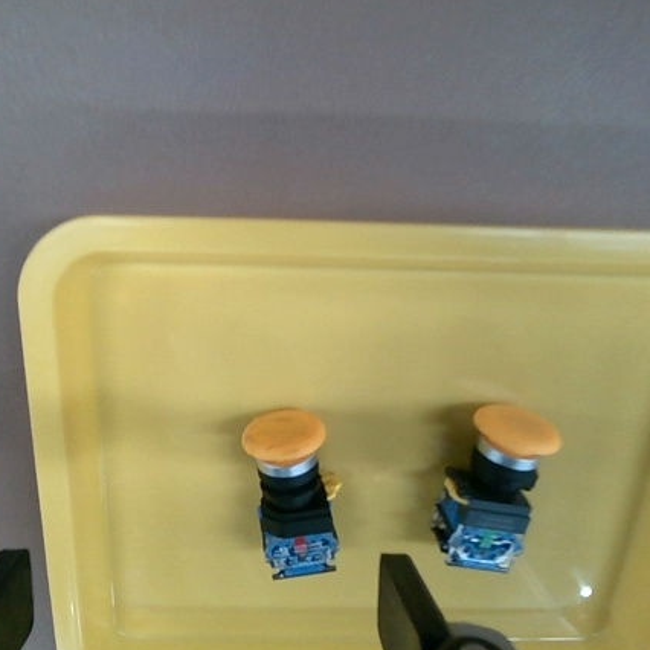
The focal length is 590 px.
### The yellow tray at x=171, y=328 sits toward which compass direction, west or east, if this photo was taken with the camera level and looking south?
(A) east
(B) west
A

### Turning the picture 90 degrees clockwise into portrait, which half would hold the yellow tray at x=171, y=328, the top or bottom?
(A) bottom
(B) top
B

